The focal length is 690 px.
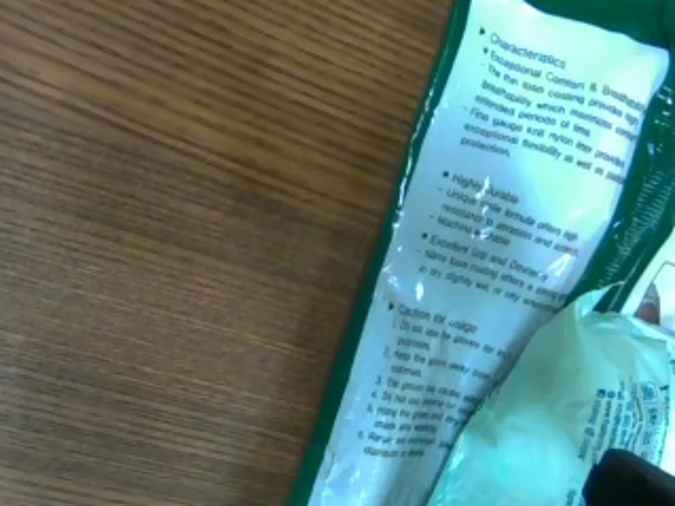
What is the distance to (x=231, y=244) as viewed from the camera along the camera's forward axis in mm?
167

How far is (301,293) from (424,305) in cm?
3.0

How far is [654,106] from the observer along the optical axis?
18.0cm

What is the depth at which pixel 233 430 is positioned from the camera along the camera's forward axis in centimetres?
17.8

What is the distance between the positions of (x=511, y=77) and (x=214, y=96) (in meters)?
0.070

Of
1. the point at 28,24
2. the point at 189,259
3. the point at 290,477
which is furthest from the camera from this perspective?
the point at 290,477

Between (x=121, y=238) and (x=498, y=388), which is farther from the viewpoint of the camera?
(x=498, y=388)

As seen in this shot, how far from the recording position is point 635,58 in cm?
17.7

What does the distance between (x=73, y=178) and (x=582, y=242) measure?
12.5 cm

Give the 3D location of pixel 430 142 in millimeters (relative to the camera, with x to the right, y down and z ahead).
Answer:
(21, -26, 166)

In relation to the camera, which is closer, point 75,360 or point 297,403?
point 75,360

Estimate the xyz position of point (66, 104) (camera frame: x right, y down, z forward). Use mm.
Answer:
(-61, -34, 149)

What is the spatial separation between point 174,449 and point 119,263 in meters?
0.051

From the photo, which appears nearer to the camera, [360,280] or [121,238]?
[121,238]

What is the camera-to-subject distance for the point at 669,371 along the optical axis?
0.535ft

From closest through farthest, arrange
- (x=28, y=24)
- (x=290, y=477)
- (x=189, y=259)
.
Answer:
(x=28, y=24) < (x=189, y=259) < (x=290, y=477)

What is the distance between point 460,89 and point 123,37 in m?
0.079

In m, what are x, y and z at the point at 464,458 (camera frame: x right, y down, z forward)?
(0.031, 0.051, 0.176)

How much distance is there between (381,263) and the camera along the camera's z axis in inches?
6.56

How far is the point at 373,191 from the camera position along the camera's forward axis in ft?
0.579

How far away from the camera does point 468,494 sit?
0.574ft

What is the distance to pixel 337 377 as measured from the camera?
0.558 feet
